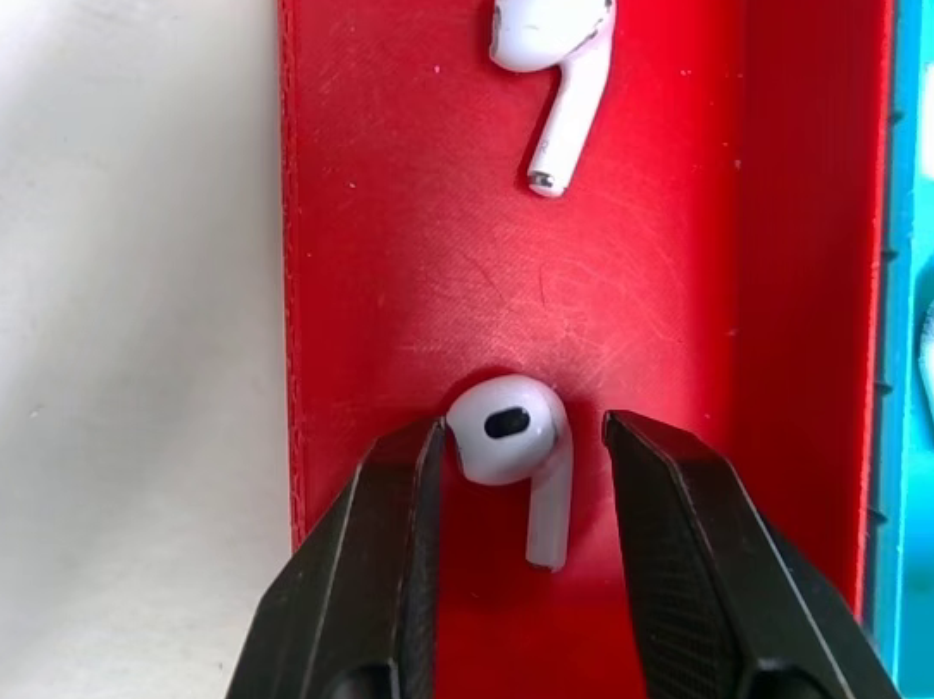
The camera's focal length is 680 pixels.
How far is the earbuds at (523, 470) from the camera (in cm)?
11.2
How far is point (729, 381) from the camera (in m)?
0.121
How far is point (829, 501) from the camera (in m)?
0.100
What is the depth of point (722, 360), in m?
0.120
